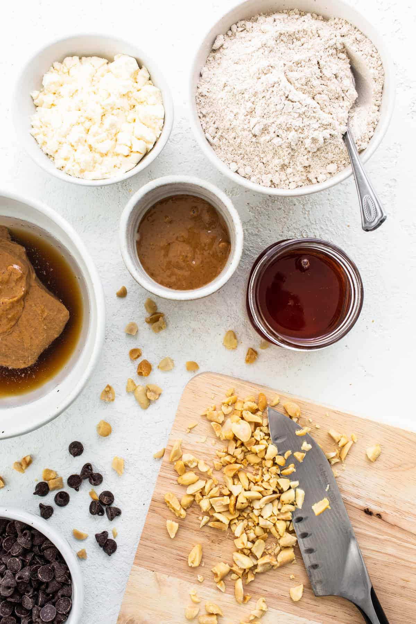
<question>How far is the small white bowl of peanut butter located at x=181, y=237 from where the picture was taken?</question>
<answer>I'd estimate 48.1 cm.</answer>
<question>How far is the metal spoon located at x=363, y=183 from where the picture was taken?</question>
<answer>I'd estimate 43.2 cm.</answer>
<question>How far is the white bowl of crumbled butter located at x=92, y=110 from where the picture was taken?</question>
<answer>I'd estimate 46.2 cm.</answer>
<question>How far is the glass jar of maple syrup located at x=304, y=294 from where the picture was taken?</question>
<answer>I'd estimate 48.9 cm.</answer>
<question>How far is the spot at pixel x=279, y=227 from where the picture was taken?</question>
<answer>I'd estimate 51.1 cm.</answer>
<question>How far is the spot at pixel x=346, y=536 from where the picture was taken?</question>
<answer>I'd estimate 47.5 cm.</answer>
